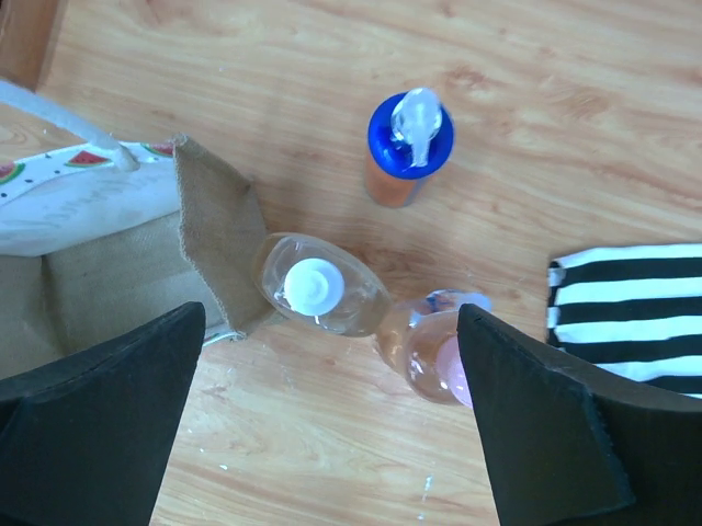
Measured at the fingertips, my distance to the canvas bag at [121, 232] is 34 cm.
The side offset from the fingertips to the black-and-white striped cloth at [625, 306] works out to 26 cm right.
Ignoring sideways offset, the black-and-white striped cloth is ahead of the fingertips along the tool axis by 14 cm.
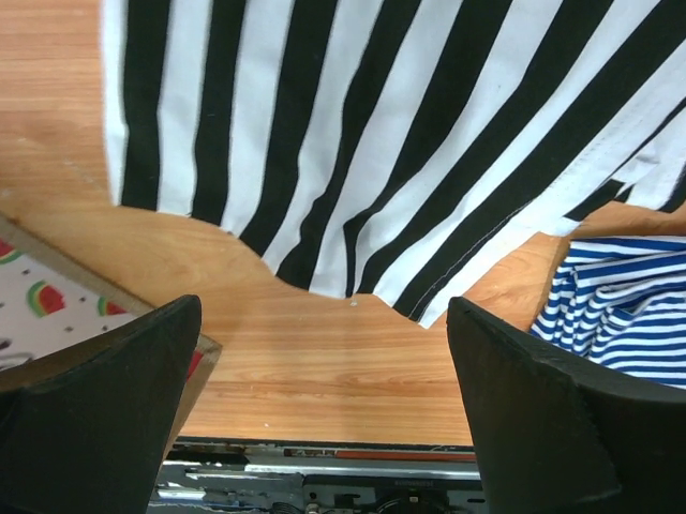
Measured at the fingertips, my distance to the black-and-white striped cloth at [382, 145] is 8 cm.
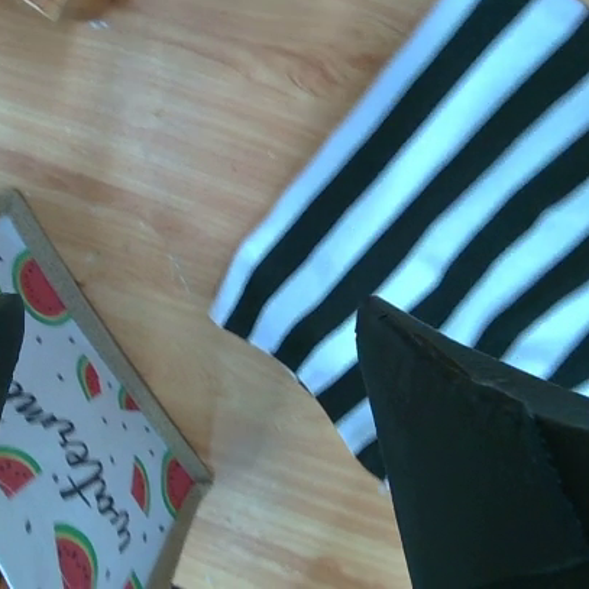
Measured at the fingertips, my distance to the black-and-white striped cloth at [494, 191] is 18 cm.
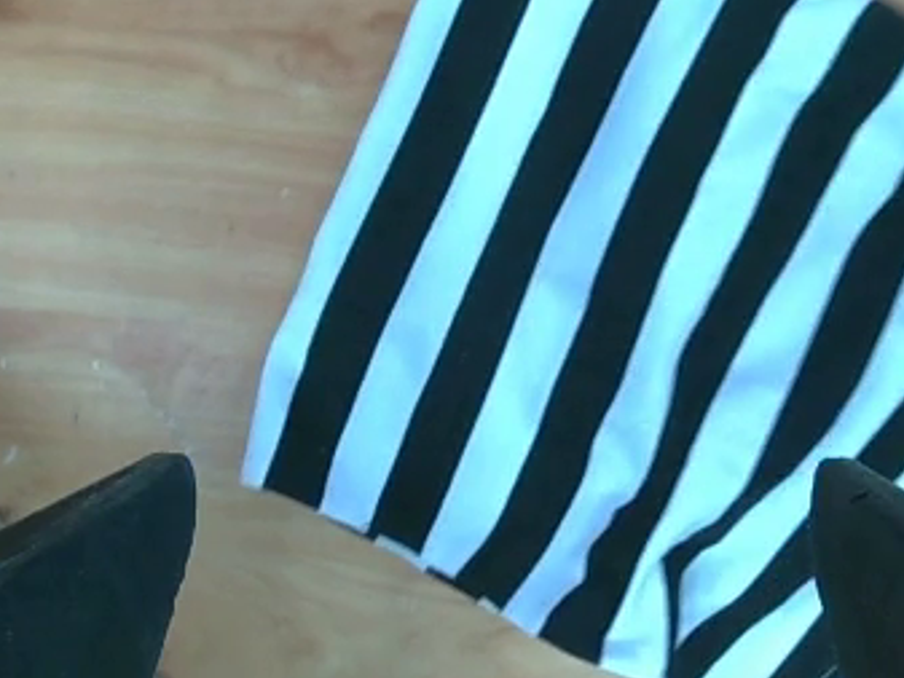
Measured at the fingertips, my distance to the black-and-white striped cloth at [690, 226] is 19 cm.
